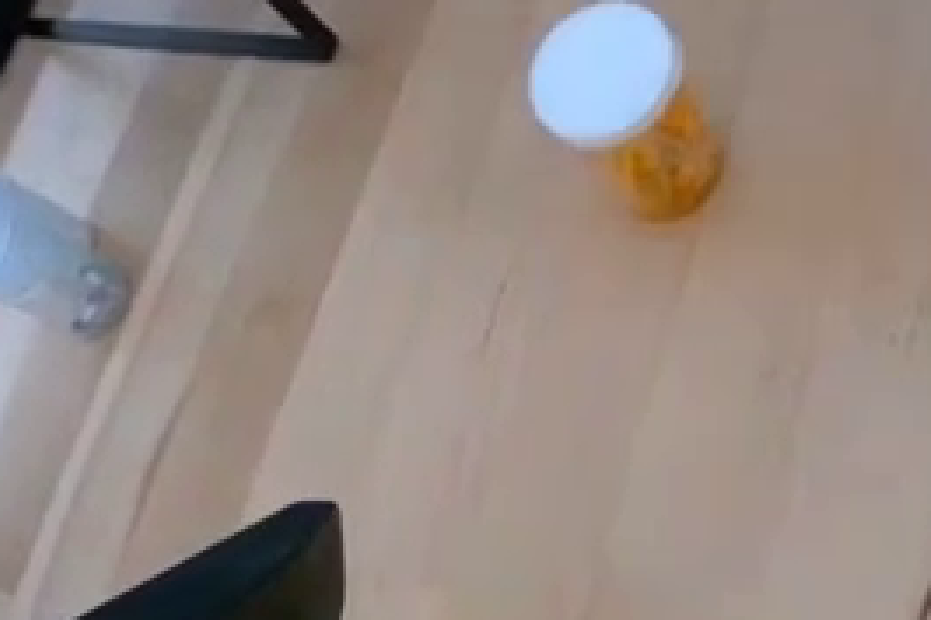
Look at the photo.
[request] Which side of the white bottle at (29, 260), left or right, should a spoon go if it must sit between the white bottle at (29, 260) and the white cap at (607, 64) in the picture?
a. left
b. right
[reply] b.
[request] Which way should the camera turn, left or right, for the white bottle at (29, 260) to leave the frame before whatever is at the centre of the current view does?
a. left
b. right
[reply] b.
[request] Counting pixel rows from the top of the image, which of the white bottle at (29, 260) or the white cap at (607, 64) has the higher row index?
a. the white cap
b. the white bottle
[reply] b.
[request] Would the white cap at (607, 64) have a bigger row number than the white bottle at (29, 260) in an image array where row 0 is the top?
a. no
b. yes
[reply] a.
